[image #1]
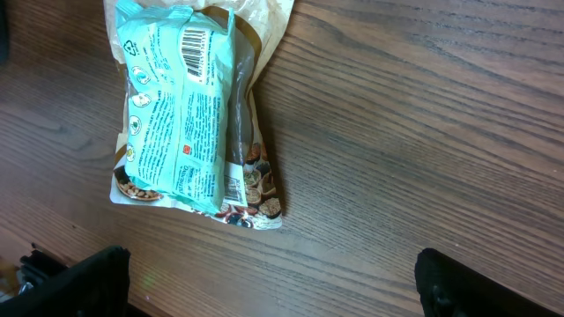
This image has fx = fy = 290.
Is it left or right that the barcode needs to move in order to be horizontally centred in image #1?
Right
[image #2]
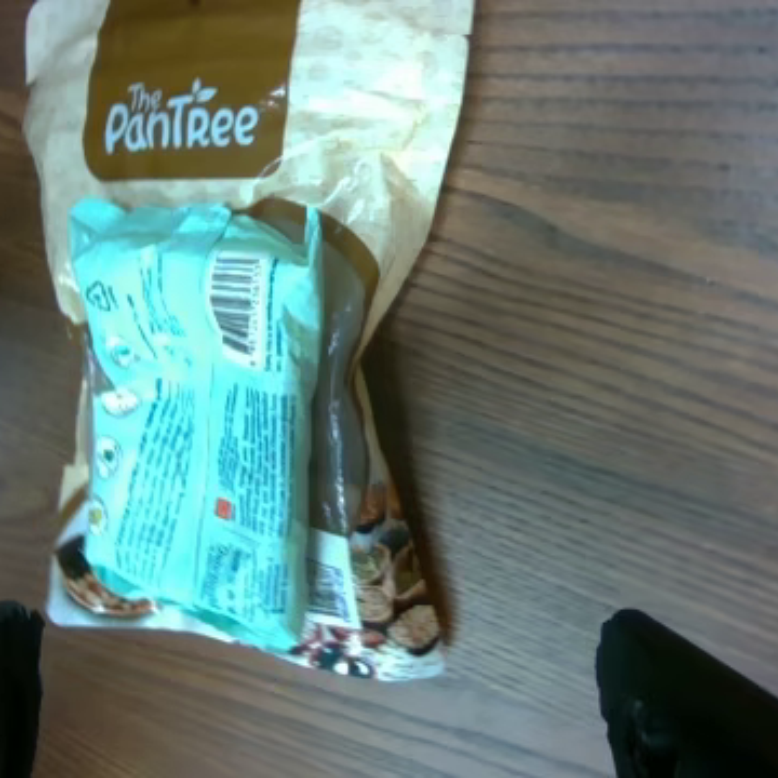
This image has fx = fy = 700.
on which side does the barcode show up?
Left
